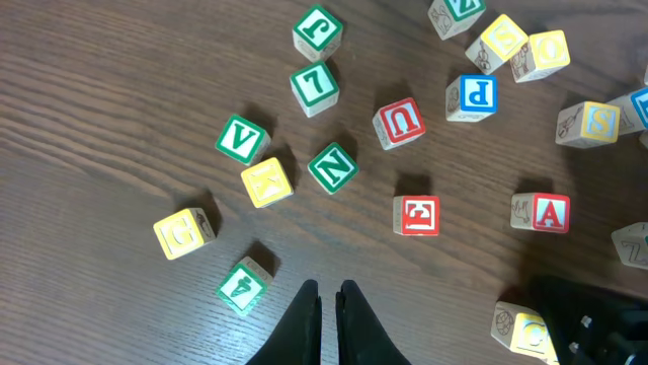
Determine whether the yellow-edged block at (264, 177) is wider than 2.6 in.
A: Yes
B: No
B
